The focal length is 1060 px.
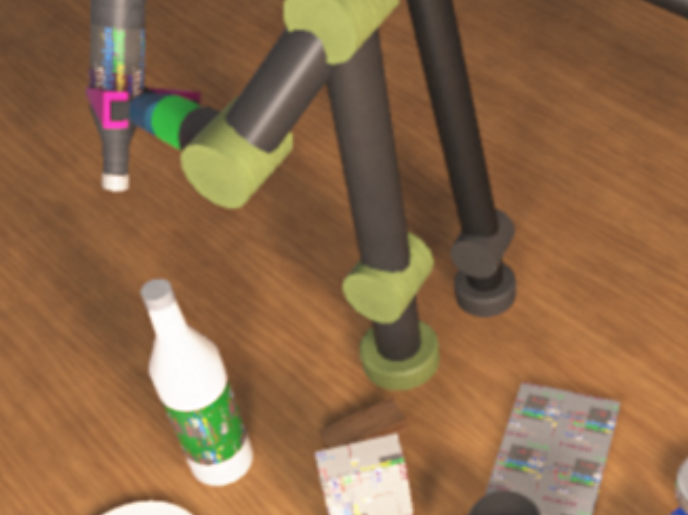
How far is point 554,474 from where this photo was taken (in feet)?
3.970

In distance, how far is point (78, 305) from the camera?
60.17 inches

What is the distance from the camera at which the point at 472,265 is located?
135.7cm

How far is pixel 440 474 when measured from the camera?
1.247m

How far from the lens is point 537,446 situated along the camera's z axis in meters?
1.240

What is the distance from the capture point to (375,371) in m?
1.332

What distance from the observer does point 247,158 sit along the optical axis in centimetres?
105.0

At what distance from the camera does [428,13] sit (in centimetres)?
113.6
